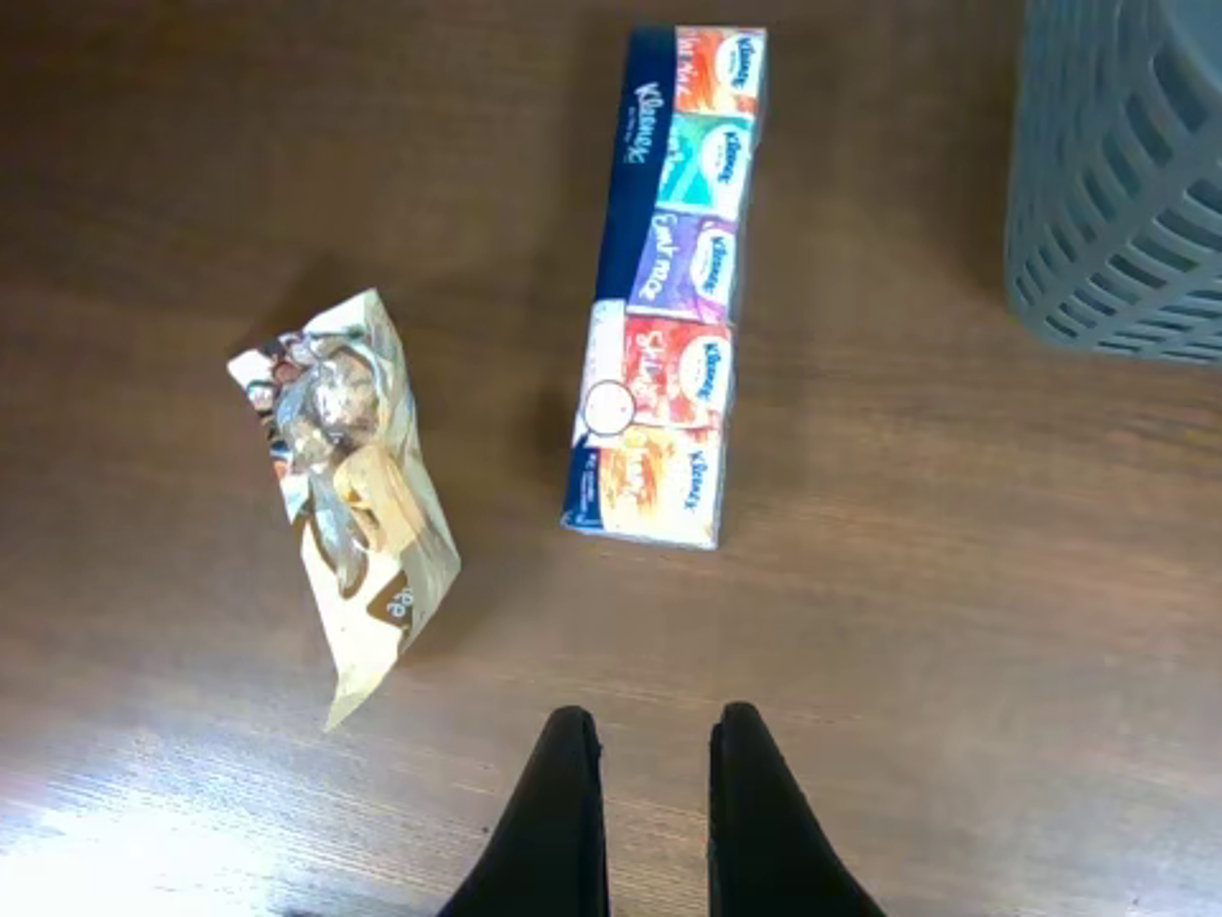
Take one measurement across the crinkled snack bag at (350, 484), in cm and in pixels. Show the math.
Physical size ~ 17.9 cm
Opposite edges: (306, 326), (398, 657)
Size in the image = sqrt((398 - 306)**2 + (657 - 326)**2) = 344 px
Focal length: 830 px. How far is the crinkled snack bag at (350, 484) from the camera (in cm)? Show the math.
Distance = focal length * physical size / size in the image = 830 * 17.9 / 344 = 43.2 cm
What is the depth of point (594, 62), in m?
0.49
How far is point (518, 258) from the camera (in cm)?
47.9
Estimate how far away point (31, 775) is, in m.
0.45
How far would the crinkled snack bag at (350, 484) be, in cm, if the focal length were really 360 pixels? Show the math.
Distance = focal length * physical size / size in the image = 360 * 17.9 / 344 = 18.7 cm
